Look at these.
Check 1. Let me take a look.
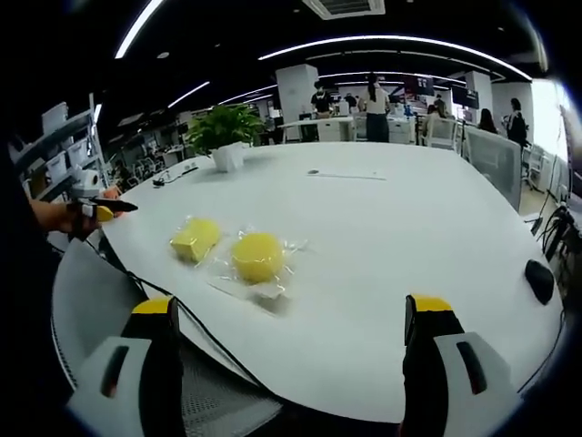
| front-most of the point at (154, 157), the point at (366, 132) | point at (366, 132) |
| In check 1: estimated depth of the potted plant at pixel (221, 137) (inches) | 30.2 |
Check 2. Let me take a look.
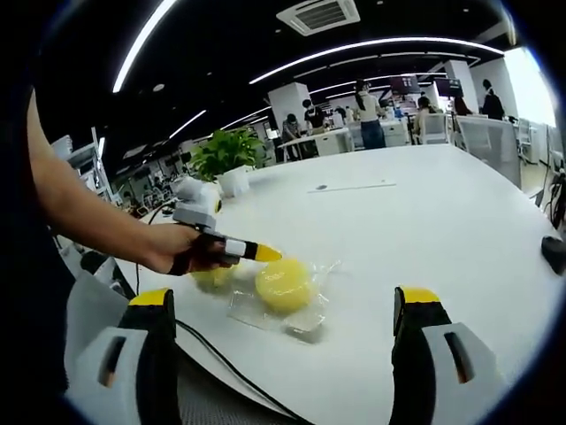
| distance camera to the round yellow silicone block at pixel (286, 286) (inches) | 9.1 |
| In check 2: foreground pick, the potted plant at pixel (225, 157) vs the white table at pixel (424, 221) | white table |
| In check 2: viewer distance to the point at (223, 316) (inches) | 9.8 |
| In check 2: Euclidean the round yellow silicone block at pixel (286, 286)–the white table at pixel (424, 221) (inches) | 11.8 |
